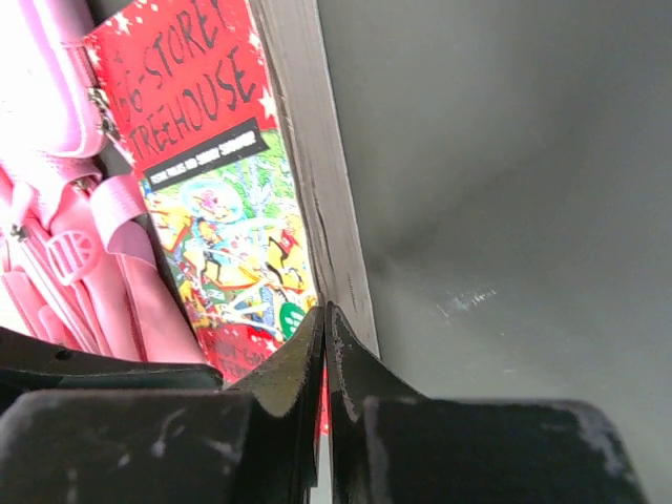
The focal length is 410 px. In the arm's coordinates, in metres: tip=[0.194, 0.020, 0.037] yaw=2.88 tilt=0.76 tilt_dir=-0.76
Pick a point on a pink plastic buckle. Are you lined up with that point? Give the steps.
Pink plastic buckle: at (74, 252)
Where the gripper would land if lowered straight down: (358, 287)
Offset right in the image: about -0.212 m
Offset up in the image: about -0.048 m, after correcting for the viewing angle (in raw pixels, the point is above the landing spot)
Image right, in the arm's axes = (cos(yaw), sin(yaw)) = (cos(2.88), sin(2.88)) = (-0.966, 0.259)
Image up, in the arm's axes = (-sin(yaw), cos(yaw)) = (-0.259, -0.966)
Move = offset right * image right + offset up * image up = -0.212 * (-0.966, 0.259) + (-0.048) * (-0.259, -0.966) = (0.217, -0.009) m
New position = tip + move = (0.194, 0.020) + (0.217, -0.009) = (0.411, 0.011) m
Length of the move = sqrt(0.217^2 + (-0.009)^2) = 0.217 m
Lined up (within 0.02 m)? 0.217 >= 0.02, so no
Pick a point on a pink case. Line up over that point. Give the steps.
Pink case: at (53, 118)
Where the gripper would land if lowered straight down: (358, 287)
Offset right in the image: about -0.170 m
Offset up in the image: about 0.047 m
Image right, in the arm's axes = (cos(yaw), sin(yaw)) = (cos(2.88), sin(2.88)) = (-0.966, 0.259)
Image up, in the arm's axes = (-sin(yaw), cos(yaw)) = (-0.259, -0.966)
Move = offset right * image right + offset up * image up = -0.170 * (-0.966, 0.259) + 0.047 * (-0.259, -0.966) = (0.152, -0.089) m
New position = tip + move = (0.194, 0.020) + (0.152, -0.089) = (0.346, -0.069) m
Length of the move = sqrt(0.152^2 + (-0.089)^2) = 0.176 m
Lined up before the move (within 0.02 m)? 0.176 >= 0.02, so no
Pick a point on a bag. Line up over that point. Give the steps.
Bag: at (82, 282)
Where the gripper would land if lowered straight down: (358, 287)
Offset right in the image: about -0.214 m
Offset up in the image: about -0.074 m
Image right, in the arm's axes = (cos(yaw), sin(yaw)) = (cos(2.88), sin(2.88)) = (-0.966, 0.259)
Image up, in the arm's axes = (-sin(yaw), cos(yaw)) = (-0.259, -0.966)
Move = offset right * image right + offset up * image up = -0.214 * (-0.966, 0.259) + (-0.074) * (-0.259, -0.966) = (0.226, 0.016) m
New position = tip + move = (0.194, 0.020) + (0.226, 0.016) = (0.420, 0.036) m
Length of the move = sqrt(0.226^2 + 0.016^2) = 0.227 m
Lined up before the move (within 0.02 m)? 0.227 >= 0.02, so no
